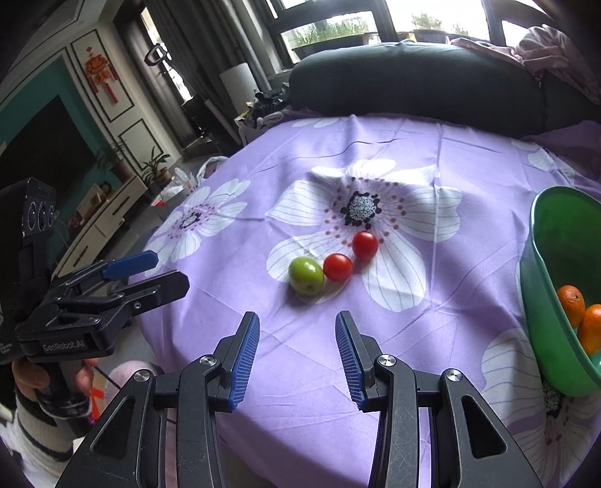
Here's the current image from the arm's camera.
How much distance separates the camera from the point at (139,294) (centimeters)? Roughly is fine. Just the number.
11
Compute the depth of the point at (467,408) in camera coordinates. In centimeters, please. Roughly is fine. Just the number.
5
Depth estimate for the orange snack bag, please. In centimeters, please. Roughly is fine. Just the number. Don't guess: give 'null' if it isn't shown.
null
